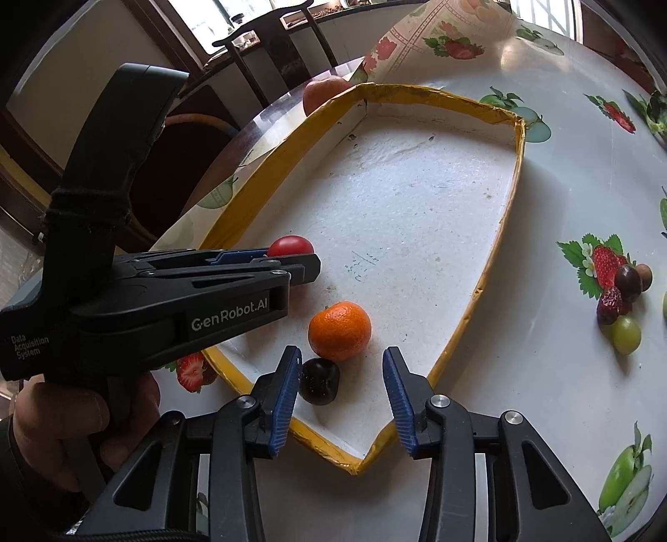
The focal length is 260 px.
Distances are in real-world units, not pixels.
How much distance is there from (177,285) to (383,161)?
0.210 metres

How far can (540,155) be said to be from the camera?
0.549 ft

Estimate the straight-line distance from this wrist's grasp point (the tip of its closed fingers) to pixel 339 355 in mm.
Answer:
4

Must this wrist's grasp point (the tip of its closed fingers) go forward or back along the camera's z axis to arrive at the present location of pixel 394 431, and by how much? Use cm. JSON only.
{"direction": "back", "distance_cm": 2.8}

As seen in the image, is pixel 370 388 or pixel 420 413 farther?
pixel 370 388

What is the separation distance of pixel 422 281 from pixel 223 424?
138mm

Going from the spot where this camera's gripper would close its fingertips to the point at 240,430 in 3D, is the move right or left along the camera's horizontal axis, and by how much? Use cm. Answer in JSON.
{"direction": "left", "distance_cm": 3.1}

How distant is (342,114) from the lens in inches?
9.09

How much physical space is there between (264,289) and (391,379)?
2.44 inches

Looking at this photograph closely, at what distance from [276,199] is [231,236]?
0.054 metres

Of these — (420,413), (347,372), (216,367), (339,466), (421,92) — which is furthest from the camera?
(421,92)

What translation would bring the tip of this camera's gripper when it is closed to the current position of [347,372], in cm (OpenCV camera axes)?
(0.3, 1.5, 2.1)

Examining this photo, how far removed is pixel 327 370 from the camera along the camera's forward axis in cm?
13.7

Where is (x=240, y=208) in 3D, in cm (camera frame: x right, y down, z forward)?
(-8.5, -6.7, 19.9)

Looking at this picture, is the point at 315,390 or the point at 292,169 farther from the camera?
the point at 292,169

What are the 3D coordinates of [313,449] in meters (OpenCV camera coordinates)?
(-0.013, 0.078, 0.106)

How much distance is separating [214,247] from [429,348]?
177mm

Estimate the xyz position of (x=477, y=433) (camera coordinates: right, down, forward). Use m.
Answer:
(0.044, 0.047, 0.064)

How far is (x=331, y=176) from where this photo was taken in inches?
9.00

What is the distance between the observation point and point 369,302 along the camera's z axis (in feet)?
0.544

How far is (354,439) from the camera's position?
131 millimetres

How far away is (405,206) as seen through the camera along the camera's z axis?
189 millimetres

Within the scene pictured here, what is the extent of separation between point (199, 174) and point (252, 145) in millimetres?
953

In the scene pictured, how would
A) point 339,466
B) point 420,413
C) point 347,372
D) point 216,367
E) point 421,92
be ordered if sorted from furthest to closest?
1. point 421,92
2. point 347,372
3. point 216,367
4. point 339,466
5. point 420,413

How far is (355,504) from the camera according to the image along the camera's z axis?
0.112m

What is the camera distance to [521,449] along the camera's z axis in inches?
1.95
